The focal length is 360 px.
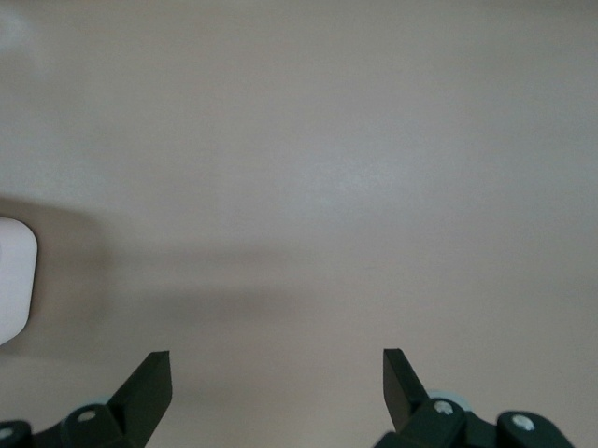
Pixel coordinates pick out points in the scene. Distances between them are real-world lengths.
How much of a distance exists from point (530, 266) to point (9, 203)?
33.15 inches

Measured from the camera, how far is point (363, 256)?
1.899ft

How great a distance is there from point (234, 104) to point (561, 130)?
0.52m

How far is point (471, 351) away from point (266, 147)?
468mm

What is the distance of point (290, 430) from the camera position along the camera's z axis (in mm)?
592

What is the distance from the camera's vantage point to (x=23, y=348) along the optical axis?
582 millimetres

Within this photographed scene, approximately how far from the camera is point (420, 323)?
58.5 cm

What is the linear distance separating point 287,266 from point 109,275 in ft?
0.94

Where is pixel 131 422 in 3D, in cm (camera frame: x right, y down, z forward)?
(-5.7, 6.6, 11.9)

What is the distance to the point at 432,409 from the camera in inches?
4.21

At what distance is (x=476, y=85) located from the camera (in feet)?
1.86

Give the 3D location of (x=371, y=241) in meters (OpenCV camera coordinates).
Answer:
(0.112, 0.025, 0.578)

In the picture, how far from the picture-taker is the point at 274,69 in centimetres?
56.3

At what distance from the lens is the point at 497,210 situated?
576 mm

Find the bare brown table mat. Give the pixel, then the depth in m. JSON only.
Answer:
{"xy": [318, 168], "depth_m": 0.571}
